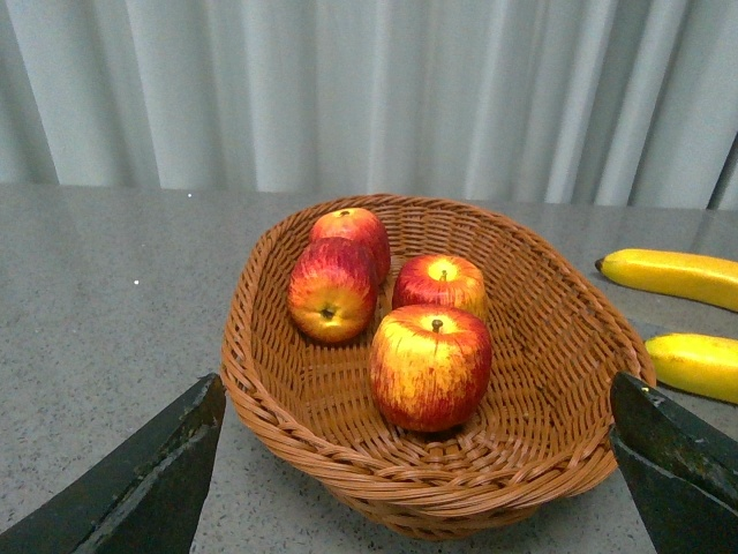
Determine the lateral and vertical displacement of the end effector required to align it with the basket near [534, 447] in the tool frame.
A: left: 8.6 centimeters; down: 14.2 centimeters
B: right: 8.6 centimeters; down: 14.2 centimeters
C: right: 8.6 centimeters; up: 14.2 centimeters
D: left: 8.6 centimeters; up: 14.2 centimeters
B
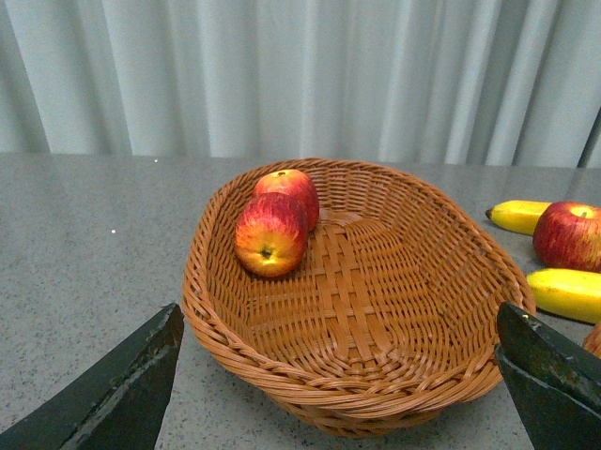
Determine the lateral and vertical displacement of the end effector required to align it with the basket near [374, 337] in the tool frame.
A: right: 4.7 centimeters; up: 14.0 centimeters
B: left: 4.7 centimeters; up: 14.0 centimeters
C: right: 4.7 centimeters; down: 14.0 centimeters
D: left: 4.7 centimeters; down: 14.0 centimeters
C
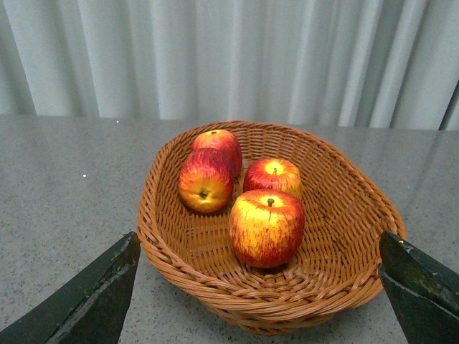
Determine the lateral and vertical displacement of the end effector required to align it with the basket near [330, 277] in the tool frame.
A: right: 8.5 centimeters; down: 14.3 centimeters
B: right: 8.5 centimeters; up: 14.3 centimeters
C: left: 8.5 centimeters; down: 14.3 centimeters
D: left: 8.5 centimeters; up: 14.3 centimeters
A
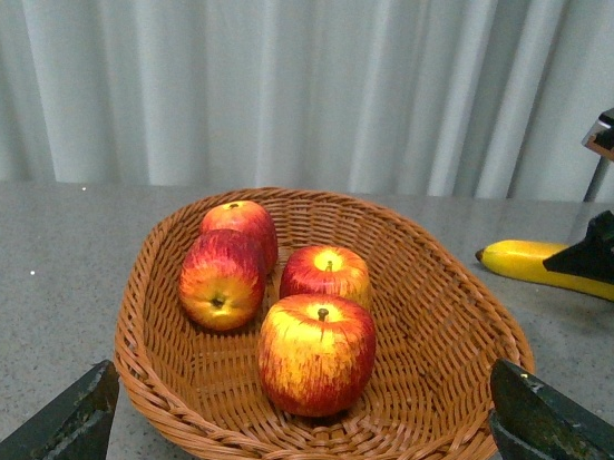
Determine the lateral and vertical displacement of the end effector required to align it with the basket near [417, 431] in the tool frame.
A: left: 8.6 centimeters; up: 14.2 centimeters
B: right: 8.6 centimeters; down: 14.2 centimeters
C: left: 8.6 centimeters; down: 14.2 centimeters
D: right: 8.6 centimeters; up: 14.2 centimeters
B
